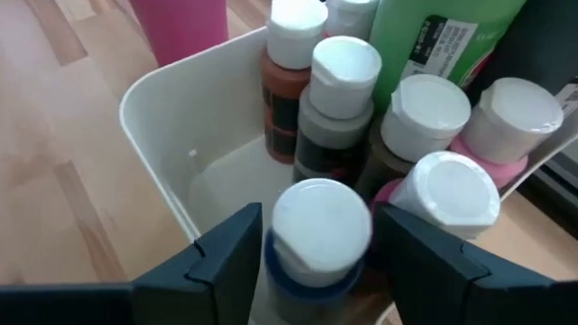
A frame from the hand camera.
The spot at pixel (428,44): more than 5 cm from the lens or not?
(a) No
(b) Yes
=> (b) Yes
Estimate the camera's range to the blue bottle at (314,247).
(a) 8.3 cm
(b) 4.1 cm
=> (a) 8.3 cm
Estimate the camera's range to the white tray at (163,137).
(a) 27.3 cm
(b) 16.4 cm
=> (b) 16.4 cm
Estimate the distance between the camera and the spot at pixel (90,18).
(a) 29.8 cm
(b) 44.2 cm
(c) 65.7 cm
=> (a) 29.8 cm
